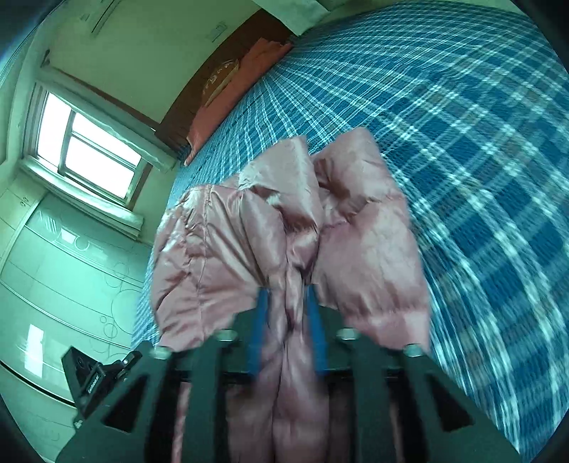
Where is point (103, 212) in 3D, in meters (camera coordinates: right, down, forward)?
(-2.122, -0.282, 1.856)

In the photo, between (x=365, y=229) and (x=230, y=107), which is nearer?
(x=365, y=229)

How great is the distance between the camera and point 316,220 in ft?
0.446

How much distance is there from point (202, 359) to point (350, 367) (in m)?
0.051

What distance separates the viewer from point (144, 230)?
2361 mm

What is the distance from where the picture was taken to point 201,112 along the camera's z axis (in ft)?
4.090

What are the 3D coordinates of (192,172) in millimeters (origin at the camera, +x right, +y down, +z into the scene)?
(-456, -306, 948)

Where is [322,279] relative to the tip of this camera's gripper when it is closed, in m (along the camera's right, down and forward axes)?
(0.018, -0.012, -0.004)

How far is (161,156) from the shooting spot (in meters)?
1.594

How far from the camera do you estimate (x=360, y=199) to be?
0.134 meters

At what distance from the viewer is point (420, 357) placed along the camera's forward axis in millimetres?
61

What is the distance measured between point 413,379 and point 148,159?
213.5 cm

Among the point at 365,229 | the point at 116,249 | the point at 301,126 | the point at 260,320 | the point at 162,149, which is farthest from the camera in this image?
the point at 116,249

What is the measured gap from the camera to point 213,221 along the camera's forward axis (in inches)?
5.63

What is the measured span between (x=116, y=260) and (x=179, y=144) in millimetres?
1587

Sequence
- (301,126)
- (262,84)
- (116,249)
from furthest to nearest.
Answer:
1. (116,249)
2. (262,84)
3. (301,126)

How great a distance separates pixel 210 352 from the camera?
2.71 inches

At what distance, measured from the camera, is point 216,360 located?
0.212 feet

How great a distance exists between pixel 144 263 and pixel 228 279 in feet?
9.320

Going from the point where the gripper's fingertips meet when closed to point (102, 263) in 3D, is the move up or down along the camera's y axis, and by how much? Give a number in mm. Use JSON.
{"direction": "down", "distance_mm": 258}

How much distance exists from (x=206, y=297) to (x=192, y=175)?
91.6 centimetres

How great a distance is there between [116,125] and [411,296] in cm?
214.2

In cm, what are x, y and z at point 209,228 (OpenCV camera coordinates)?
(-5.3, -0.6, 14.1)

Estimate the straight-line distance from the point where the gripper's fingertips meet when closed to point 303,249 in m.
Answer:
0.031

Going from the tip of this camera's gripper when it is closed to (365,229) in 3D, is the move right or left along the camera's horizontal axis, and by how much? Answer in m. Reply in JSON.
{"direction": "right", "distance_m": 0.044}

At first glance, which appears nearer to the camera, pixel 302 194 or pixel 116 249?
pixel 302 194

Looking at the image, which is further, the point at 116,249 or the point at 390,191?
the point at 116,249
